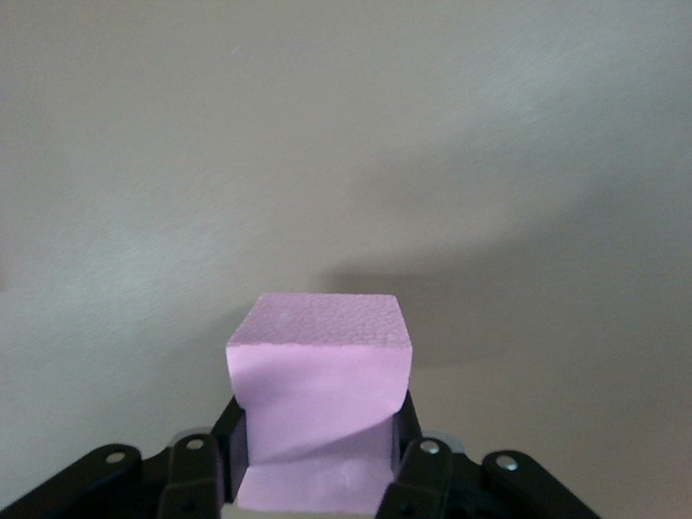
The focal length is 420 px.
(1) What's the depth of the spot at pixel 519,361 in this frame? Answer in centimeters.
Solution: Approx. 24.4cm
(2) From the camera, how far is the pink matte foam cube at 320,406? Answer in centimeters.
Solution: Approx. 13.5cm
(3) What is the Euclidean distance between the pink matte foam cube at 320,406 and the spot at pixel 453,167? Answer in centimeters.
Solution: Approx. 15.4cm
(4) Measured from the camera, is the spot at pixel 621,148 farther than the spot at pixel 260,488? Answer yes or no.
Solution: Yes
